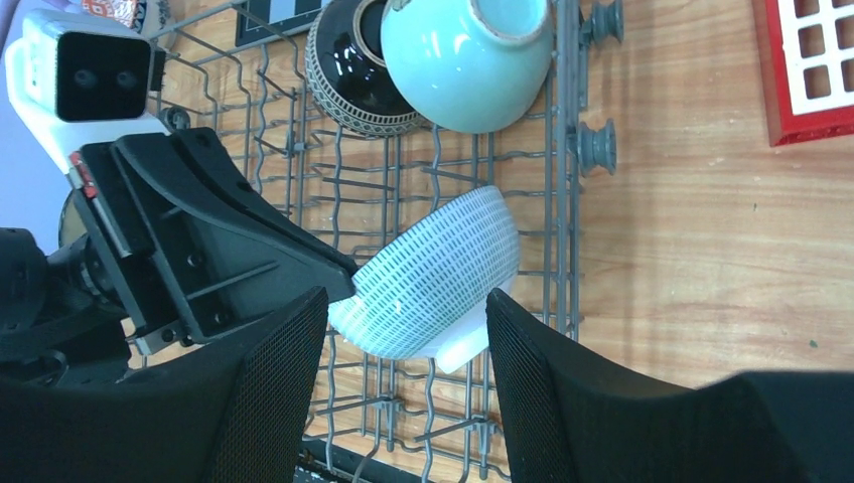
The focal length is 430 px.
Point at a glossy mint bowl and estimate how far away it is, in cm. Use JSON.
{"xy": [466, 47], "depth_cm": 24.5}
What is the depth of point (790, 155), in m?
0.25
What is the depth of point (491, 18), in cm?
23.8
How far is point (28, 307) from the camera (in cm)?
21.8
